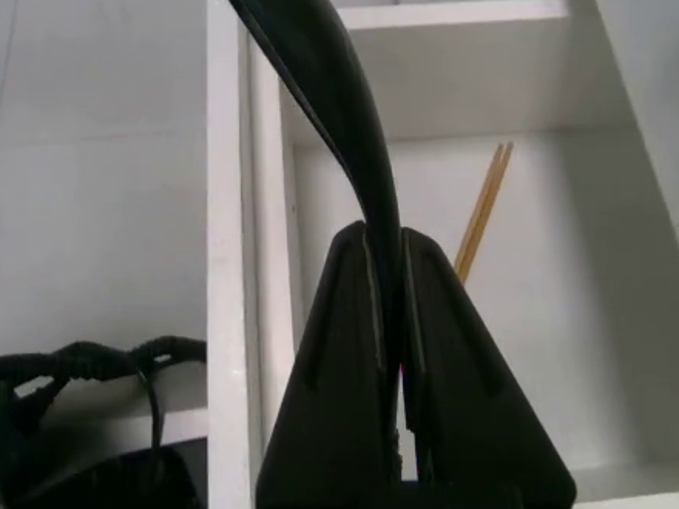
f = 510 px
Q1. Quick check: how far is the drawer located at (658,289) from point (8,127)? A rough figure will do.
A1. About 40 inches.

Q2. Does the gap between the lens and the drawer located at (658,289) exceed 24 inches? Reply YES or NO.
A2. NO

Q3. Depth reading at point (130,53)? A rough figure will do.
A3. It's about 37 inches away.

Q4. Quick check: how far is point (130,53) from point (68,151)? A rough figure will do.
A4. They're about 9 inches apart.

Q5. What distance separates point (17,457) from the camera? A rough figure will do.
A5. 19 inches from the camera.

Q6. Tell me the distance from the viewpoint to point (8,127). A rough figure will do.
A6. That's 35 inches.

